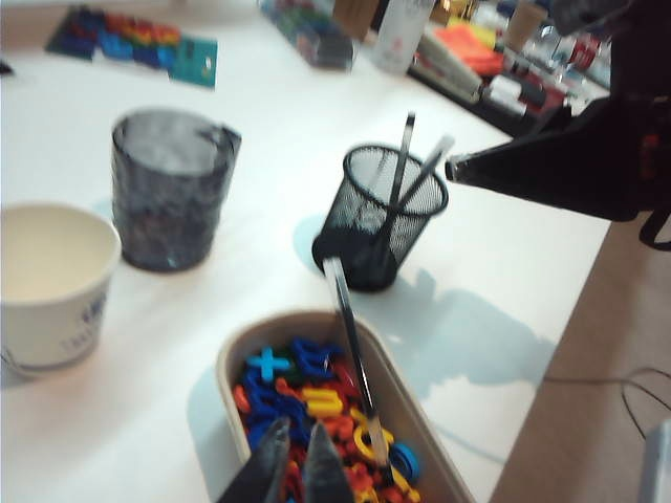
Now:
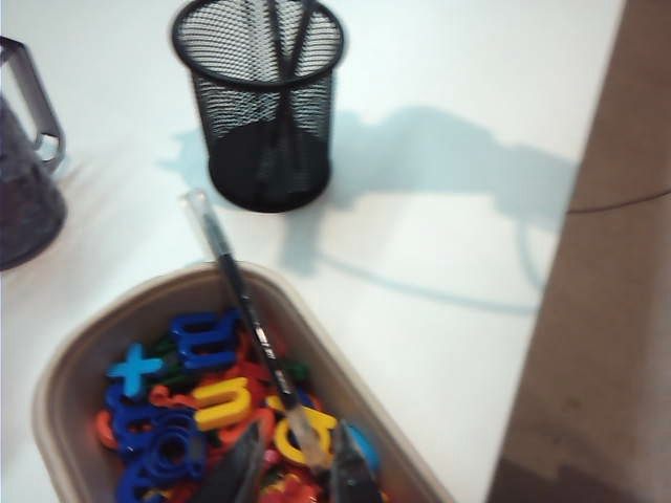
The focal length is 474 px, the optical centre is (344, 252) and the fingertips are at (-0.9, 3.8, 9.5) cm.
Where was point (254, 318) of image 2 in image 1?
[358, 352]
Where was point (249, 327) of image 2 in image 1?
[353, 356]
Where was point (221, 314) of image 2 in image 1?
[322, 346]
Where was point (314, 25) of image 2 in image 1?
[426, 184]
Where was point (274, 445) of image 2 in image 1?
[353, 440]
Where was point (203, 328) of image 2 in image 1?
[313, 351]
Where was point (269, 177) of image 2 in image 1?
[360, 265]
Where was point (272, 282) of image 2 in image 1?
[371, 334]
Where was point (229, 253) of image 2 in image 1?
[349, 306]
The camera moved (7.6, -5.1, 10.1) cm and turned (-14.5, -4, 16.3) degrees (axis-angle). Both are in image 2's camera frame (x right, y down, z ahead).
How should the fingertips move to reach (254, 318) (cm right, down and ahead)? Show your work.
In image 1: (358, 352)
Lens distortion: small
With the camera's turn undone = (358, 352) rotated by (14.5, 4, -16.3) degrees = (401, 220)
Shift in x = 401 - 254 = 147 px
Pixels from centre = 401 - 344 = 57 px
Depth = (focal length · move right - pixels from centre · move ahead) / shift = (474 · 7.6 - 57 · 10.1) / 147 = (3602.4 - 575.7) / 147 = 3026.7 / 147 = 20.6 cm
Right of the camera = (x - centre x) · depth / focal length = (254 - 344) · 20.6 / 474 = -3.9 cm
Down from the camera = (y - centre y) · depth / focal length = (318 - 252) · 20.6 / 474 = 2.9 cm
Offset = (right, down, depth) - fingertips = (-3.9, 2.9, 20.6) - (-0.9, 3.8, 9.5) = (-3.0, -0.9, 11.1) cm
If I closed now, would that point be between the fingertips? no
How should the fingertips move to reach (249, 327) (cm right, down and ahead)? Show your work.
In image 1: (353, 356)
Lens distortion: small
With the camera's turn undone = (353, 356) rotated by (14.5, 4, -16.3) degrees = (397, 225)
Shift in x = 397 - 249 = 148 px
Pixels from centre = 397 - 344 = 53 px
Depth = (focal length · move right - pixels from centre · move ahead) / shift = (474 · 7.6 - 53 · 10.1) / 148 = (3602.4 - 535.3) / 148 = 3067.1 / 148 = 20.7 cm
Right of the camera = (x - centre x) · depth / focal length = (249 - 344) · 20.7 / 474 = -4.1 cm
Down from the camera = (y - centre y) · depth / focal length = (327 - 252) · 20.7 / 474 = 3.3 cm
Offset = (right, down, depth) - fingertips = (-4.1, 3.3, 20.7) - (-0.9, 3.8, 9.5) = (-3.2, -0.5, 11.2) cm
If I closed now, would that point be between the fingertips? no
